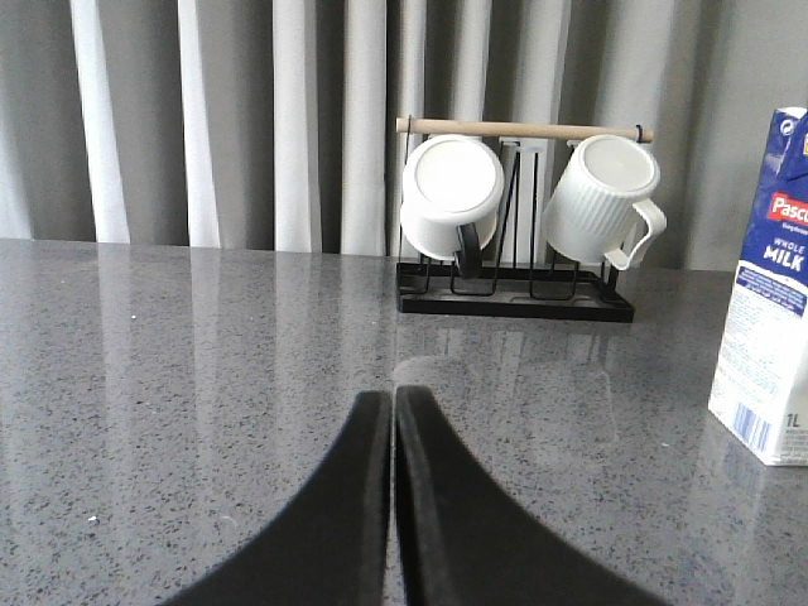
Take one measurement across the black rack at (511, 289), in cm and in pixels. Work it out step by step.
Actual span ≈ 17.0 cm
Edge pixels: (513, 316), (521, 147)
Span in the image = √((521 - 513)² + (316 - 147)²) = 169 px
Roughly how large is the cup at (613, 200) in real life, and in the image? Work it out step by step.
Actual span ≈ 11.3 cm
Edge pixels: (583, 261), (640, 147)
Span in the image = √((640 - 583)² + (261 - 147)²) = 127 px
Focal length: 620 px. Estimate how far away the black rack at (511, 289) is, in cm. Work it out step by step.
Depth = focal length · actual span / span in the image = 620 · 17.0 / 169 = 62.4 cm
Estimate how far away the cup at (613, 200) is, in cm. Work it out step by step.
Depth = focal length · actual span / span in the image = 620 · 11.3 / 127 = 55.2 cm
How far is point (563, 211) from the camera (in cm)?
56.9
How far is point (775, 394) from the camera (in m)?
0.357
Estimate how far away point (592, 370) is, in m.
0.481
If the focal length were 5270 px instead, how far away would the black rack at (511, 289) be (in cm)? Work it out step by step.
Depth = focal length · actual span / span in the image = 5270 · 17.0 / 169 = 530.1 cm
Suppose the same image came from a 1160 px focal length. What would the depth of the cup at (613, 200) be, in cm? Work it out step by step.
Depth = focal length · actual span / span in the image = 1160 · 11.3 / 127 = 103.2 cm
